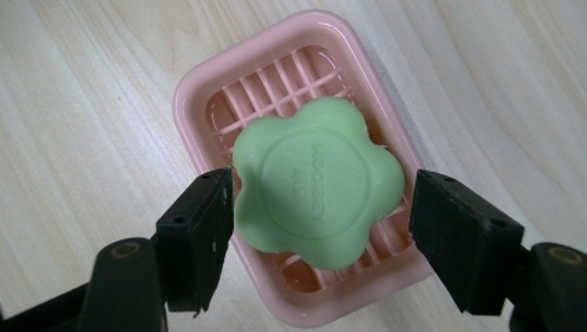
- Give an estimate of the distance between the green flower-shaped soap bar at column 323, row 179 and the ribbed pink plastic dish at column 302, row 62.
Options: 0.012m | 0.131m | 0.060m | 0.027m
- 0.060m
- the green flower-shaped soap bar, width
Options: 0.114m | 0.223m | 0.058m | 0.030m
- 0.058m
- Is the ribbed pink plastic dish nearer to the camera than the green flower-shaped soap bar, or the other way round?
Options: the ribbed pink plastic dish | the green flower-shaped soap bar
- the green flower-shaped soap bar
